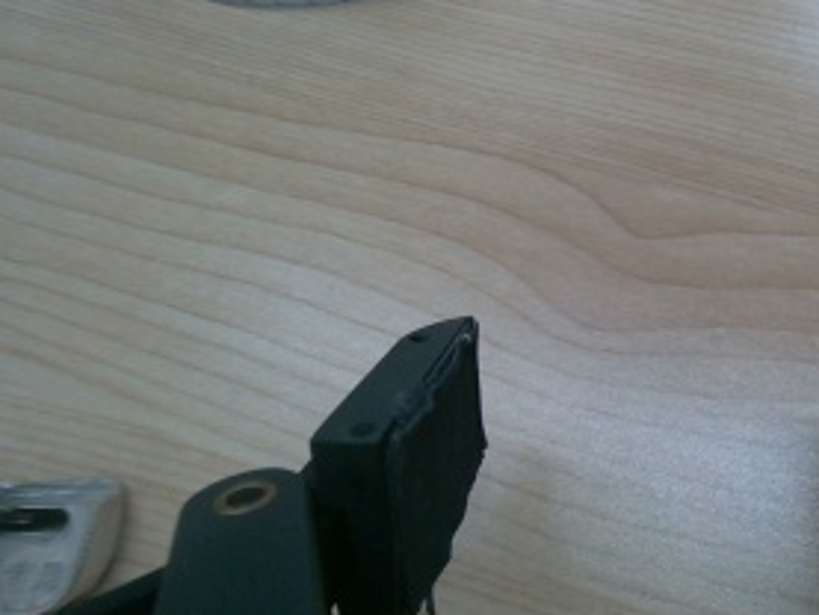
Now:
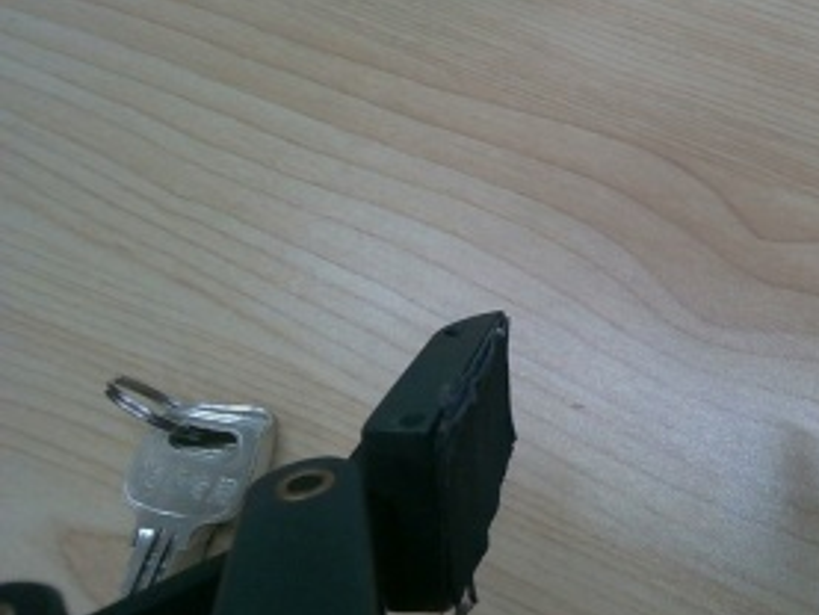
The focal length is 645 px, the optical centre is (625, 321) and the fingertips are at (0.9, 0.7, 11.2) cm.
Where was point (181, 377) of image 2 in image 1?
[17, 457]
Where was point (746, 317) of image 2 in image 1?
[628, 318]
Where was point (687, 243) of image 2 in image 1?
[562, 250]
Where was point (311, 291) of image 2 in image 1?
[166, 345]
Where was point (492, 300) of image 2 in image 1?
[363, 331]
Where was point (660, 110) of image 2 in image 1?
[527, 121]
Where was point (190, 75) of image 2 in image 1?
[29, 134]
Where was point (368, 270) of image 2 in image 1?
[227, 316]
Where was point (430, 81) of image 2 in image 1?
[290, 116]
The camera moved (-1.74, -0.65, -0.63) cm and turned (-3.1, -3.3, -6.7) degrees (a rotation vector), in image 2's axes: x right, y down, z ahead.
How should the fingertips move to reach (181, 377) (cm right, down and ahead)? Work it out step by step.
Same point in image 1: (17, 457)
Lens distortion: small
With the camera's turn undone = (17, 457) rotated by (3.1, 3.3, 6.7) degrees = (78, 350)
Disparity in x = 78 - 181 = -103 px
Pixels from centre = 78 - 625 = -547 px
Depth = (focal length × move right - pixels from centre × move ahead) / disparity = (645 × (-1.74) - (-547) × (-0.63)) / (-103) = (-1122.3 - 344.61) / (-103) = -1466.91 / (-103) = 14.2 cm
Right of the camera = (x - centre x) × depth / focal length = (181 - 625) × 14.2 / 645 = -9.8 cm
Down from the camera = (y - centre y) × depth / focal length = (377 - 321) × 14.2 / 645 = 1.2 cm
From the fingertips = (right, down, depth) - fingertips = (-9.8, 1.2, 14.2) - (0.9, 0.7, 11.2) = (-10.7, 0.5, 3.0) cm
Between the fingers? no
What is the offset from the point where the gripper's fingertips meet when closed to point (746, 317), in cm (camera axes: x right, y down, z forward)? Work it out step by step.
Same point in image 1: (628, 318)
Lens distortion: small
With the camera's turn undone = (628, 318) rotated by (3.1, 3.3, 6.7) degrees = (668, 286)
Disparity in x = 668 - 746 = -78 px
Pixels from centre = 668 - 625 = 43 px
Depth = (focal length × move right - pixels from centre × move ahead) / disparity = (645 × (-1.74) - 43 × (-0.63)) / (-78) = (-1122.3 - (-27.09)) / (-78) = -1095.21 / (-78) = 14.0 cm
Right of the camera = (x - centre x) × depth / focal length = (746 - 625) × 14.0 / 645 = 2.6 cm
Down from the camera = (y - centre y) × depth / focal length = (317 - 321) × 14.0 / 645 = -0.1 cm
From the fingertips = (right, down, depth) - fingertips = (2.6, -0.1, 14.0) - (0.9, 0.7, 11.2) = (1.7, -0.8, 2.8) cm
Between the fingers? no
